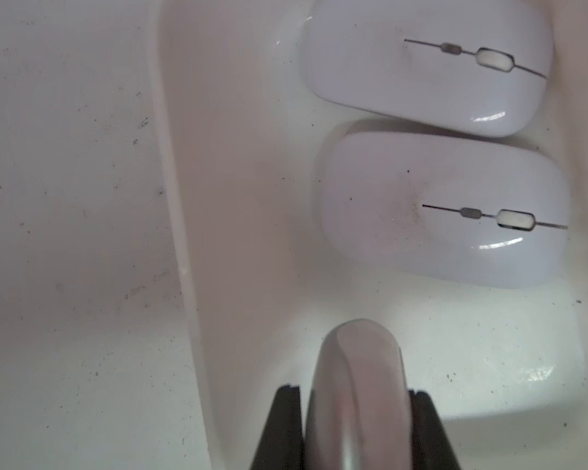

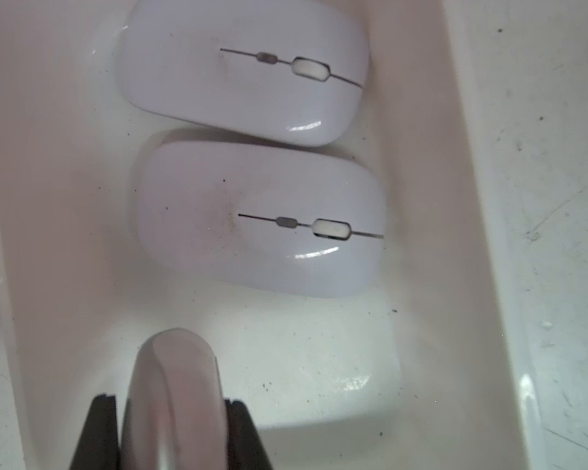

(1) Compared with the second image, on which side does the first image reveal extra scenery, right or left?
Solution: Left
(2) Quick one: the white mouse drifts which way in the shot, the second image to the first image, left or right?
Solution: Right
